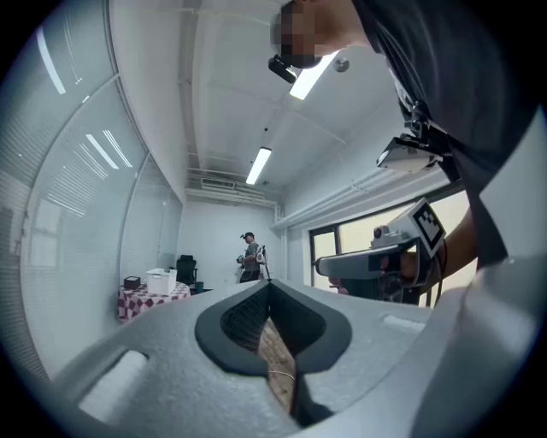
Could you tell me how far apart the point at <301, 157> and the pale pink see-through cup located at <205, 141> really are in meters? I can't find the pale pink see-through cup in this picture.
